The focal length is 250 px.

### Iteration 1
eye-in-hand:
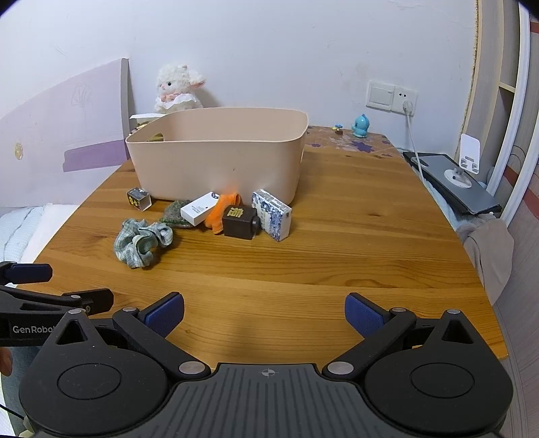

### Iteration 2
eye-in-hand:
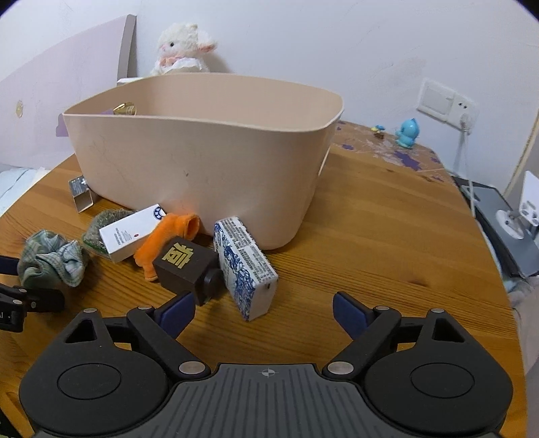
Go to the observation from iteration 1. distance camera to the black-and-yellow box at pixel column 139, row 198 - 374mm
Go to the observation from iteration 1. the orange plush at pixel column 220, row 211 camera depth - 331mm
